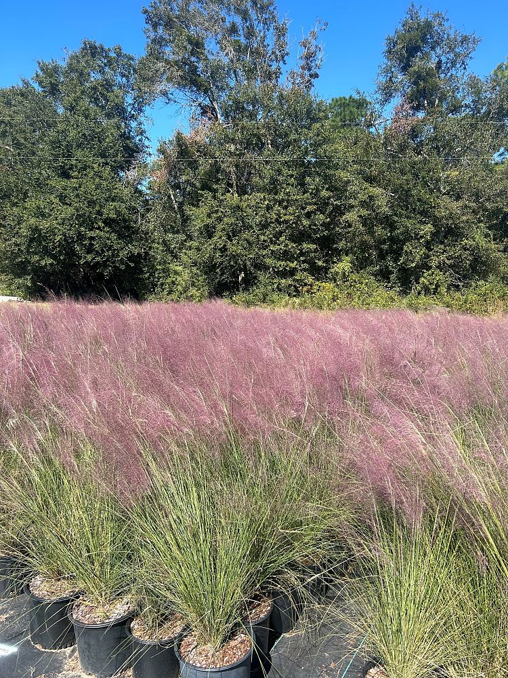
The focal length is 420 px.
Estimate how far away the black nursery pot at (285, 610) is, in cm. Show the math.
Opposite edges: (282, 591), (279, 634)
Real size ≈ 20.4 cm
Size in the image = √((282 − 279)² + (634 − 591)²) = 43 px
Depth = focal length × real size ÷ size in the image = 420 × 20.4 ÷ 43 = 199.3 cm
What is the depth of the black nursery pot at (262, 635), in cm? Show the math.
Opposite edges: (262, 602), (260, 677)
Real size ≈ 32.8 cm
Size in the image = √((262 − 260)² + (677 − 602)²) = 75 px
Depth = focal length × real size ÷ size in the image = 420 × 32.8 ÷ 75 = 183.7 cm
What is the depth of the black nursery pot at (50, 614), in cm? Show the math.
Opposite edges: (26, 586), (73, 645)
Real size ≈ 35.4 cm
Size in the image = √((73 − 26)² + (645 − 586)²) = 75 px
Depth = focal length × real size ÷ size in the image = 420 × 35.4 ÷ 75 = 198.2 cm
